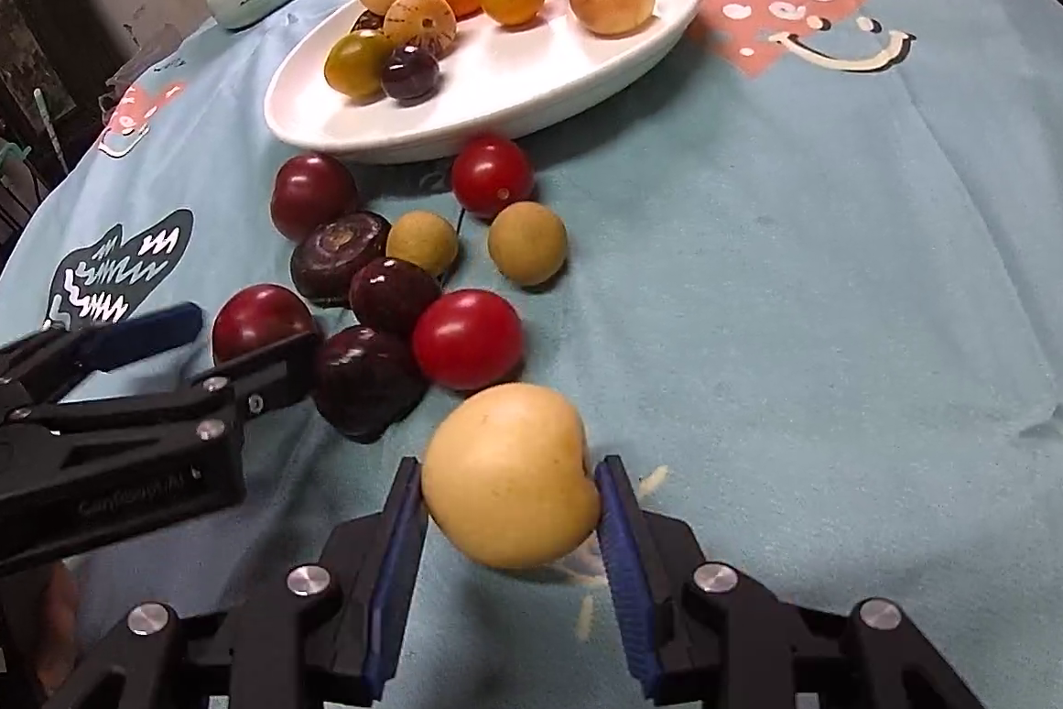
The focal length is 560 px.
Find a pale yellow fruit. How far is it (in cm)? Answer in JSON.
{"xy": [509, 489], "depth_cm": 10.3}
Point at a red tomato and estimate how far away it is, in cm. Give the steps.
Location: (470, 340)
Edges: (415, 359), (521, 320)
Size in pixels = sqrt((521 - 415)^2 + (359 - 320)^2) = 113 px
Actual size: about 3.4 cm
Depth = focal length * actual size / size in pixels = 560 * 3.4 / 113 = 16.8 cm
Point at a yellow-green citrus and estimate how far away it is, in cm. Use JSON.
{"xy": [358, 63], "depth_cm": 27.5}
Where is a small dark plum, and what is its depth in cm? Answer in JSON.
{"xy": [410, 74], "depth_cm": 26.6}
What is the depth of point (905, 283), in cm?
14.8
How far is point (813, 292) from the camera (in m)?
0.158
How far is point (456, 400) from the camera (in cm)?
17.4
